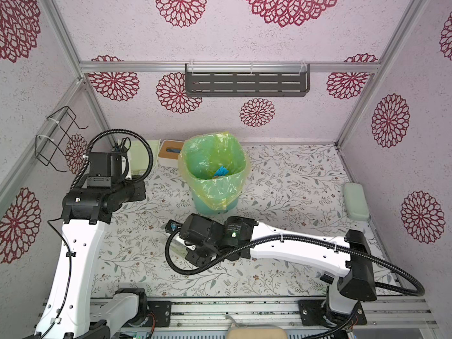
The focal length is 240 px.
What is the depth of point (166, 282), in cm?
82.2
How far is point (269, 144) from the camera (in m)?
1.248
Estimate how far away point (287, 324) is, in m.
0.753
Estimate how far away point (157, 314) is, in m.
0.751
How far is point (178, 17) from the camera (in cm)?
82.1
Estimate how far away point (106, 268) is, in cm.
84.8
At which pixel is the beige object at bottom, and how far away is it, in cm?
(233, 332), 70.2 cm
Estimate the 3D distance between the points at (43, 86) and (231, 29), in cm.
65.7
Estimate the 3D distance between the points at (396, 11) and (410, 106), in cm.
32.8
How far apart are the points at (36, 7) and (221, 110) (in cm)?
73.6
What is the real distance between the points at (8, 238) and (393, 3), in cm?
137.8
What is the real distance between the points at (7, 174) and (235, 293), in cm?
76.1
